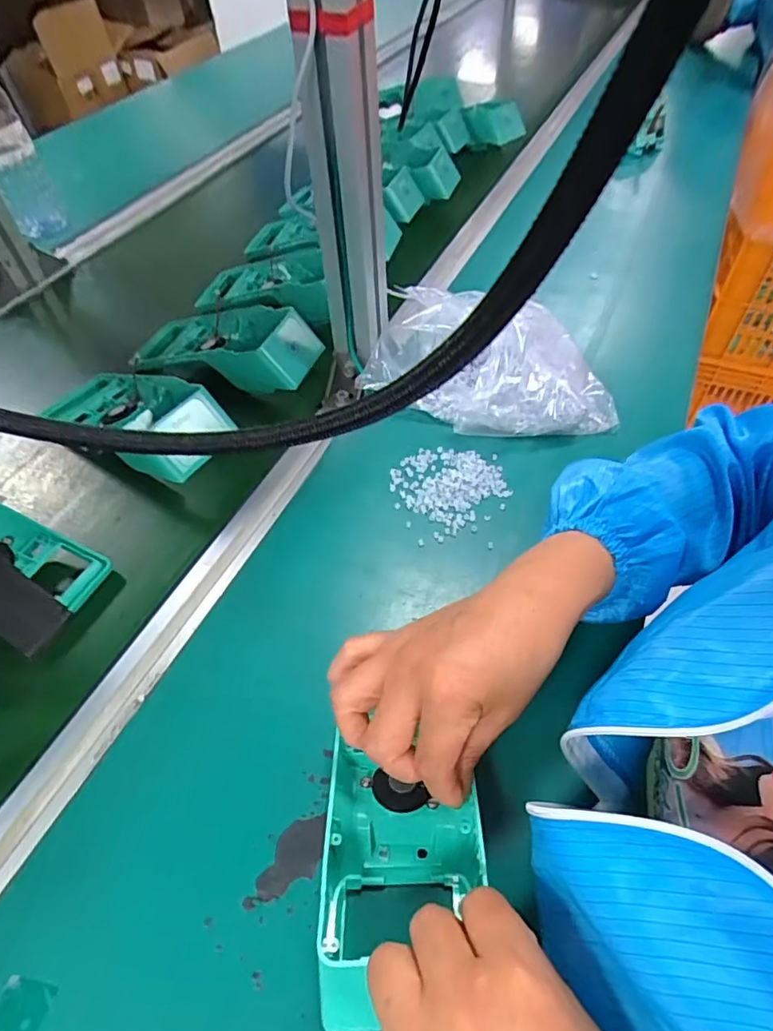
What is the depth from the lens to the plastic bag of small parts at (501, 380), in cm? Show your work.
Edge pixels: (357, 380), (614, 404)
Physical size across the line of sight ≈ 25.1 cm
Apparent size = √((614 - 357)² + (404 - 380)²) = 258 px
Focal length ≈ 540 px
Distance from the camera = focal length · physical size / apparent size = 540 · 25.1 / 258 = 52.5 cm
